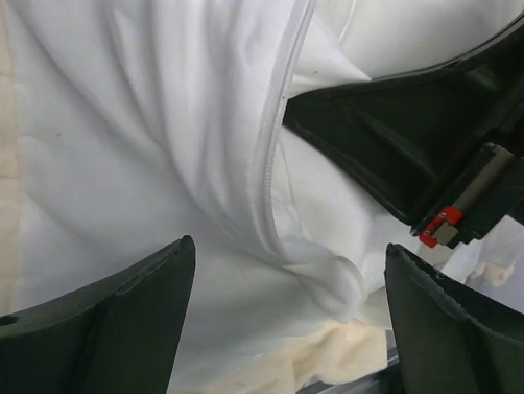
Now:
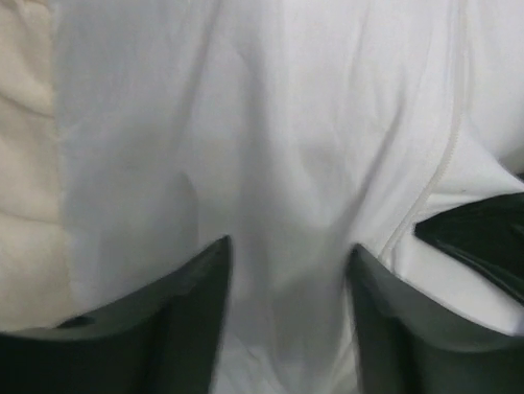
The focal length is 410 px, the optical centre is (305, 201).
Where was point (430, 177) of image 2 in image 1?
moved
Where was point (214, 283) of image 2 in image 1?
on the gripper
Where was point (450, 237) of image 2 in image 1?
moved
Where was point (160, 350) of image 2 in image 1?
on the gripper
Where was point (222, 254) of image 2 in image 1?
on the gripper
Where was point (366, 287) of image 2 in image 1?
on the gripper
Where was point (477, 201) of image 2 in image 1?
moved
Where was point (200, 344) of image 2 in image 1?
on the gripper
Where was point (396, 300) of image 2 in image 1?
on the gripper
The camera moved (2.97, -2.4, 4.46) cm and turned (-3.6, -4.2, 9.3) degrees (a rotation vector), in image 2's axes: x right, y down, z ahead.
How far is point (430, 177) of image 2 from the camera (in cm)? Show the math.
Same point in image 1: it moved, so can't triangulate
Depth ≈ 13.8 cm
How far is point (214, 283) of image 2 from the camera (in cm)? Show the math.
Same point in image 1: it moves with the camera, so can't triangulate
Depth ≈ 12.3 cm
